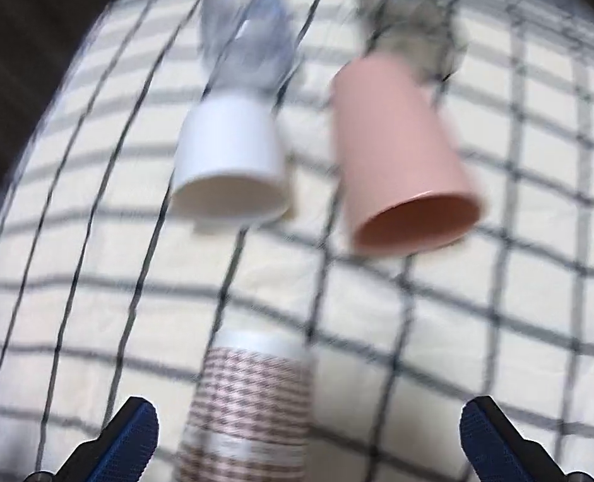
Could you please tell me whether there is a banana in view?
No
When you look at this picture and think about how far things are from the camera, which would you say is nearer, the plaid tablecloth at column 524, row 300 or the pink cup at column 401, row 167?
pink cup
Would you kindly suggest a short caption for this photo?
Cups and other items on a checked cloth
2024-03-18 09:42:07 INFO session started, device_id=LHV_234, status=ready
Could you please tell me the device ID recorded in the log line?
LHV_234
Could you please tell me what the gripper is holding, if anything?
Nothing
